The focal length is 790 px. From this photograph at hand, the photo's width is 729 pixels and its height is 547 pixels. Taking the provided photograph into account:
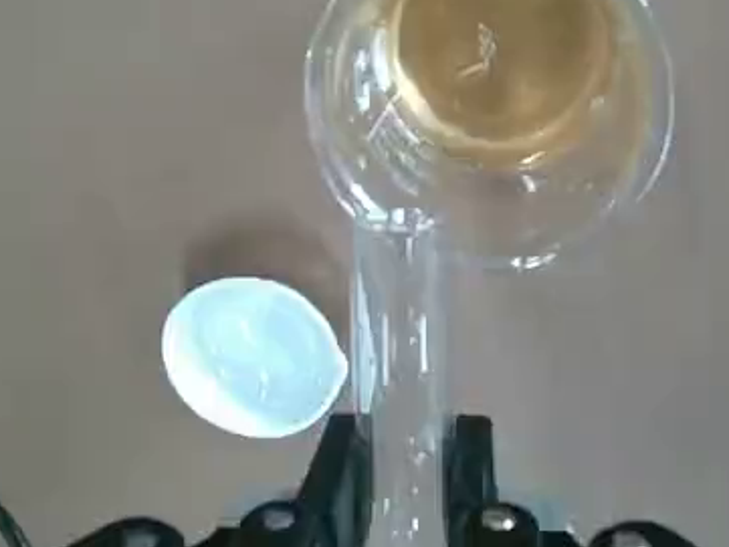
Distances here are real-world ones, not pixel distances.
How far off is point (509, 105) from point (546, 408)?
0.423 ft

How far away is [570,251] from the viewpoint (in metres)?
0.277

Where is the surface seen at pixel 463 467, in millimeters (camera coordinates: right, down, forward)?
(16, 31, 129)

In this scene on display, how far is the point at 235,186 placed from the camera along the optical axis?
0.290 metres

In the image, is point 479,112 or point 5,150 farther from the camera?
point 5,150

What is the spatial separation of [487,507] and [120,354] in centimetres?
25.0

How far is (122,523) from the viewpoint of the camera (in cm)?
11.4

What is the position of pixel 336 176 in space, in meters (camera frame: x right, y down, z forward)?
(-0.009, -0.034, 0.275)

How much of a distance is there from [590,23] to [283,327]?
149 millimetres

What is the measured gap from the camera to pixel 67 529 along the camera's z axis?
15.26 inches

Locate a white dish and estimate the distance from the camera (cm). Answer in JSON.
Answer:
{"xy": [251, 354], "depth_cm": 29.7}

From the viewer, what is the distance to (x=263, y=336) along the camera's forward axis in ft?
0.961

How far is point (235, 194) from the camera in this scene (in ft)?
0.957

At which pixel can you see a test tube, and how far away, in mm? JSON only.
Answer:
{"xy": [402, 416], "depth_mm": 149}

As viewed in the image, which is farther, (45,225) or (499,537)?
(45,225)

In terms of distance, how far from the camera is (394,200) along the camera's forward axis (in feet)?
0.864

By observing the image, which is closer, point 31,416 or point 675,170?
point 675,170

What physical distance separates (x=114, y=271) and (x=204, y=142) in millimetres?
69

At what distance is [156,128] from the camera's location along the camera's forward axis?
0.285 m
